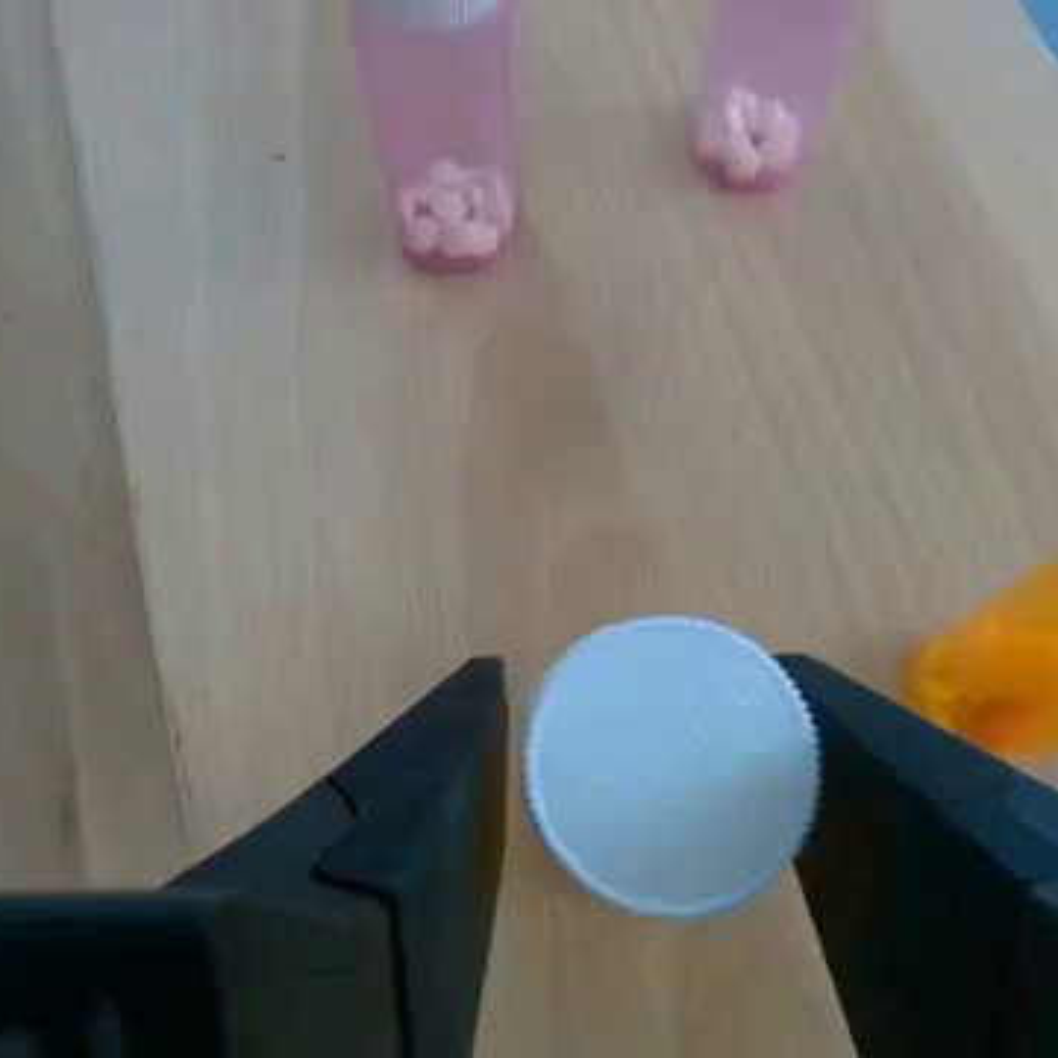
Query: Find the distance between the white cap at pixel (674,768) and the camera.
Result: roughly 8 centimetres
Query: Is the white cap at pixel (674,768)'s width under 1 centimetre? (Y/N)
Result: N
